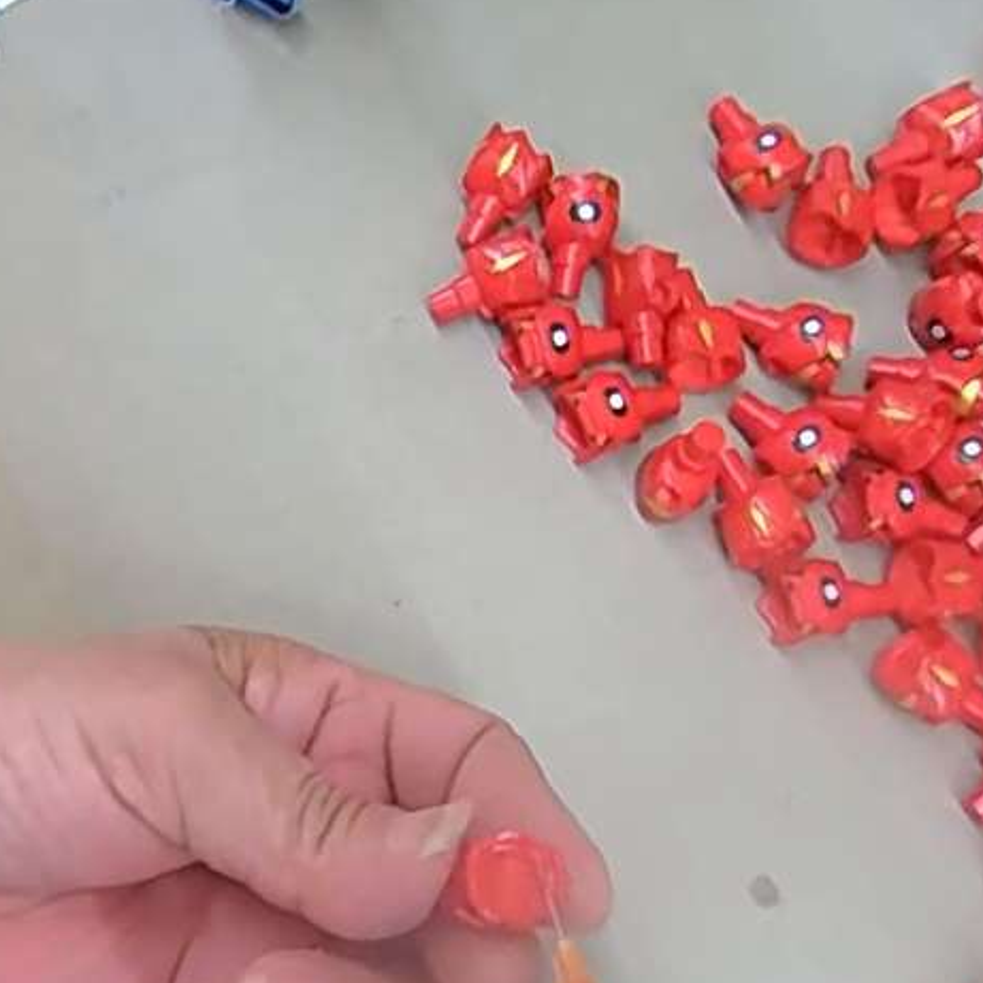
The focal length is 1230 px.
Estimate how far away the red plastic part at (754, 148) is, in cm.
26.6
